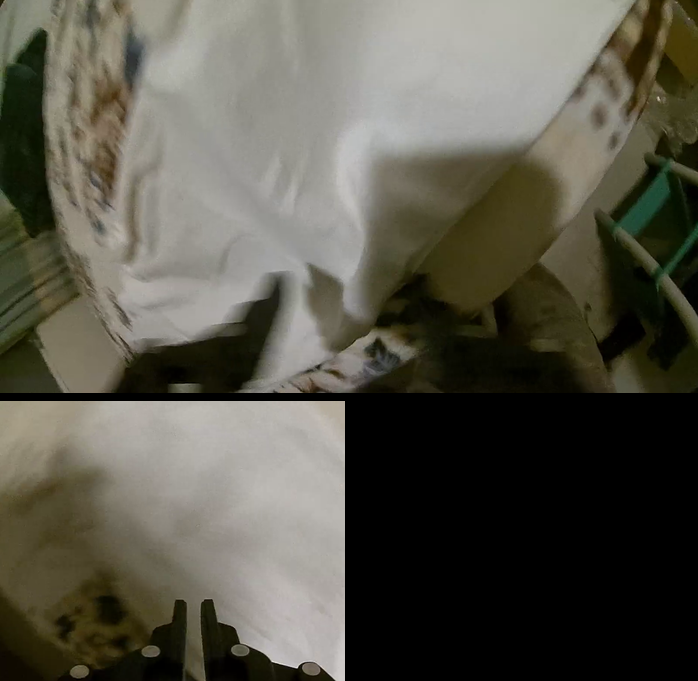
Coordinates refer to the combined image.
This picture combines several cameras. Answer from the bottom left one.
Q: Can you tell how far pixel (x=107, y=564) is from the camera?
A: approx. 6.0 inches
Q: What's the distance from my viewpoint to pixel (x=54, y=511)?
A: approx. 5.9 inches
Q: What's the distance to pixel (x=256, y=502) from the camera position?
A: approx. 6.1 inches
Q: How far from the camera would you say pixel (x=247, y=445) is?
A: approx. 6.0 inches
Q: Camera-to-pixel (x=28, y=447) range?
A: approx. 5.6 inches
